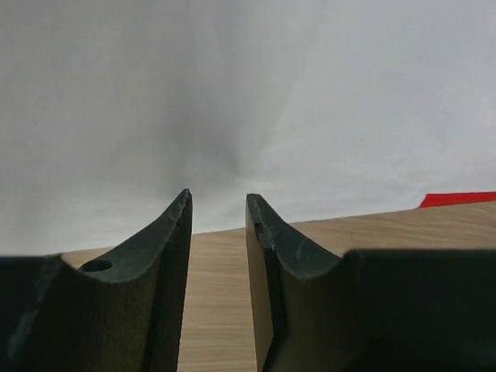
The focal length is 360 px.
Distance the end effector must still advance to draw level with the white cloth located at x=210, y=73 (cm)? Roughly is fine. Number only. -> 3
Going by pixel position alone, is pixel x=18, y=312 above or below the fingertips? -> below
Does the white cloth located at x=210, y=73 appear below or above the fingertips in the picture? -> above
